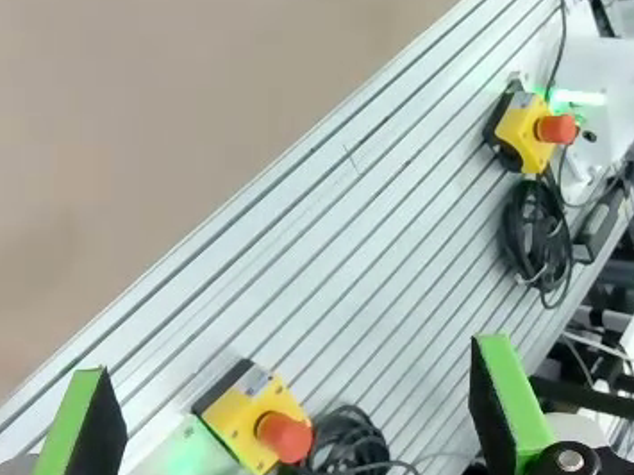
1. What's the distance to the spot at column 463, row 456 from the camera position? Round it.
Maybe 88 centimeters.
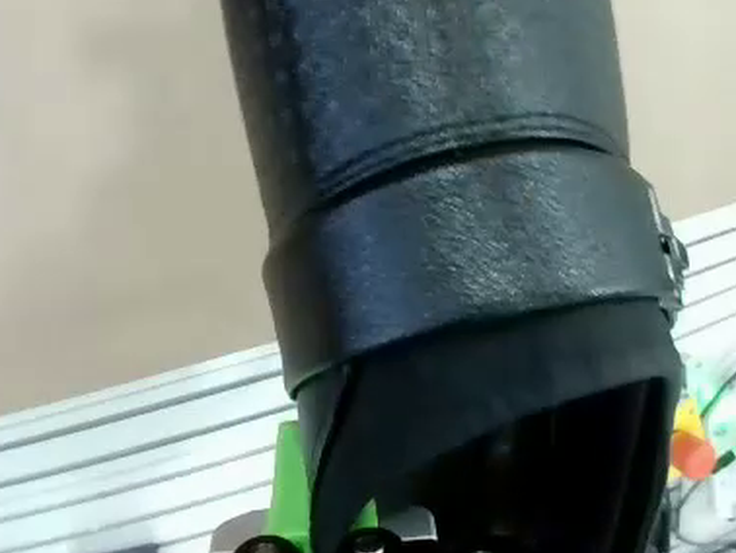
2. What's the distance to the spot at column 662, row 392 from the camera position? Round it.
Maybe 11 centimeters.
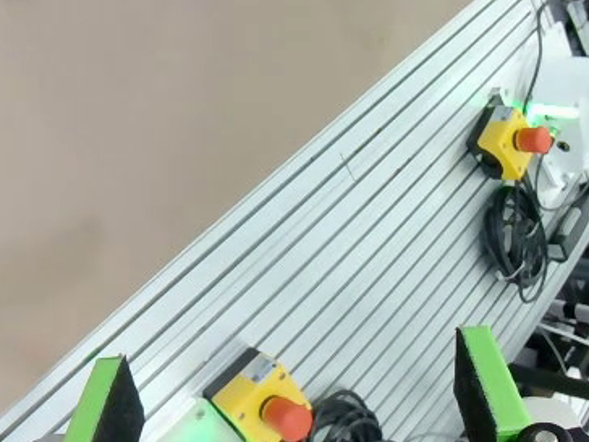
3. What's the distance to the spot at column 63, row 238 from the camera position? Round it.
Maybe 35 centimeters.
